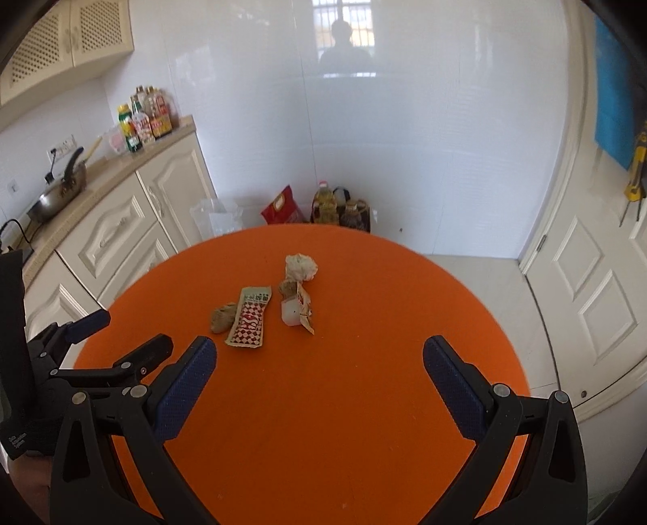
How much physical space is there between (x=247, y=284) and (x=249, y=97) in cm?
92.4

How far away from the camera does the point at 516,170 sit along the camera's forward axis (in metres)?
0.834

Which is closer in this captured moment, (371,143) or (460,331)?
(460,331)

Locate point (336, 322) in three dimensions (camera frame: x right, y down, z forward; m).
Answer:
(0.020, 0.059, 0.251)

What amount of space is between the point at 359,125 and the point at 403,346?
0.930m

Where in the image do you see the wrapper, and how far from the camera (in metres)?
(248, 318), 0.255 metres

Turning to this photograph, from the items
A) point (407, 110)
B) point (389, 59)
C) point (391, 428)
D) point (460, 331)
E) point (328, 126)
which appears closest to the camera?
point (391, 428)

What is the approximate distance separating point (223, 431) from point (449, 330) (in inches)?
9.45

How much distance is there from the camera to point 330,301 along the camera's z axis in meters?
0.270

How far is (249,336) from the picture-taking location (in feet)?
0.784

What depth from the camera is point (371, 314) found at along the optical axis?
0.253 meters

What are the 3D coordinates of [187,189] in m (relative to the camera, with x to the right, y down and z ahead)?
(-0.590, -0.344, 0.983)

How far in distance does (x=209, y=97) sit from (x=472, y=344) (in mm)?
1218

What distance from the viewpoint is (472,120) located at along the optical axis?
2.460ft

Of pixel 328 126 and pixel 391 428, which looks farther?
pixel 328 126

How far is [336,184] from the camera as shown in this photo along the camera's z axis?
3.599ft

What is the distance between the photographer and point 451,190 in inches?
39.57

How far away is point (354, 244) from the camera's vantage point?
1.089 ft
